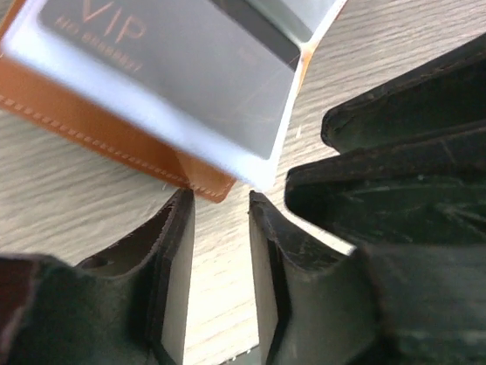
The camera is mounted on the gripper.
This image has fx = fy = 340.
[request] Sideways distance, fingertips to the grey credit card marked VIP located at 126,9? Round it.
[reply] 3 centimeters left to line up with the grey credit card marked VIP.
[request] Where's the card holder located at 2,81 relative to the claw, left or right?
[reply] Looks like left.
